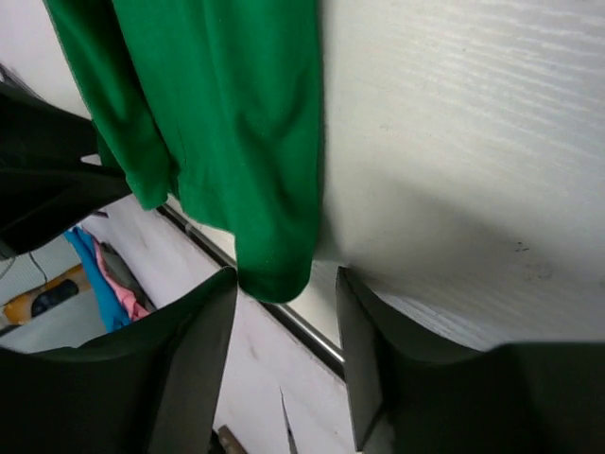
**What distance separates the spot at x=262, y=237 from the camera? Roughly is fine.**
The camera sees the spot at x=262, y=237 at a depth of 13 cm.

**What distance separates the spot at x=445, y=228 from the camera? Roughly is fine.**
The camera sees the spot at x=445, y=228 at a depth of 10 cm.

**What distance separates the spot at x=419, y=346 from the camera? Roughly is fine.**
The camera sees the spot at x=419, y=346 at a depth of 7 cm.

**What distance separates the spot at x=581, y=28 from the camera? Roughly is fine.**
The camera sees the spot at x=581, y=28 at a depth of 6 cm.

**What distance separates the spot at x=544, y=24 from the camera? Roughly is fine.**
The camera sees the spot at x=544, y=24 at a depth of 6 cm.

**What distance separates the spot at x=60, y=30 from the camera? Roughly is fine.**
The camera sees the spot at x=60, y=30 at a depth of 16 cm.

